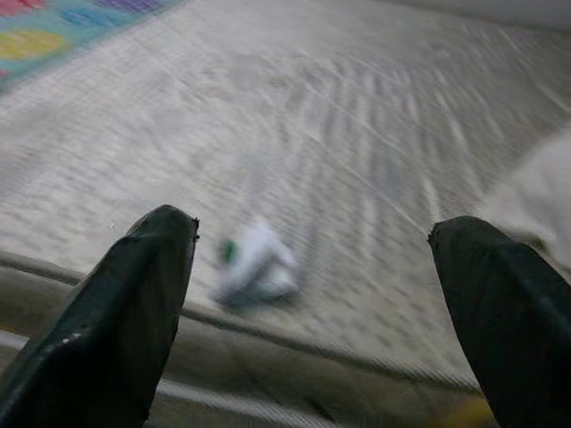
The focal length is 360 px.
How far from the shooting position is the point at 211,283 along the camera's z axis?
29.5 centimetres

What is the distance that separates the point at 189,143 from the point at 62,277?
8.48 inches

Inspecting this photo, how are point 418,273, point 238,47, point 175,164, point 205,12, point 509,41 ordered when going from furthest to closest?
point 509,41 → point 205,12 → point 238,47 → point 175,164 → point 418,273

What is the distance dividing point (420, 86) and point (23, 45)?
69.0 cm

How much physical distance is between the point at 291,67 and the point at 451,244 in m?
0.64

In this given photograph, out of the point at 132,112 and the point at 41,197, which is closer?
the point at 41,197

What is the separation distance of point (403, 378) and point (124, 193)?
0.30m

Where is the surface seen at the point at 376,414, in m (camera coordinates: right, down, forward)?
(0.069, 0.152, 0.272)

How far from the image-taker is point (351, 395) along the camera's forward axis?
269 mm

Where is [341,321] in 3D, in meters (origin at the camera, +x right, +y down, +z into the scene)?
(0.044, 0.086, 0.284)

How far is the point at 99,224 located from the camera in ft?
1.07

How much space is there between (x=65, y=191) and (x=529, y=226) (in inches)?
18.67

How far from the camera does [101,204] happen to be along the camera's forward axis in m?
0.35

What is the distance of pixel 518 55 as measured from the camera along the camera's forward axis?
0.93m

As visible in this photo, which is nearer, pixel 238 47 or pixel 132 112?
pixel 132 112

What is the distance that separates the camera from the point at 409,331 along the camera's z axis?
285mm

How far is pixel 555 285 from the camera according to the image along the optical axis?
6.5 centimetres

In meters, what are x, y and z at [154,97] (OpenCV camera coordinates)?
(-0.186, -0.163, 0.519)

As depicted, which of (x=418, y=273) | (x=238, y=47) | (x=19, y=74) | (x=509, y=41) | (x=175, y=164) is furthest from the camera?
(x=509, y=41)

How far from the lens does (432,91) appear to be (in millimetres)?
674

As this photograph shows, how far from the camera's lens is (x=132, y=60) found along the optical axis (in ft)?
1.99

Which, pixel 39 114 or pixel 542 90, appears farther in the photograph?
pixel 542 90

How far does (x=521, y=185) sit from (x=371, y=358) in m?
0.27
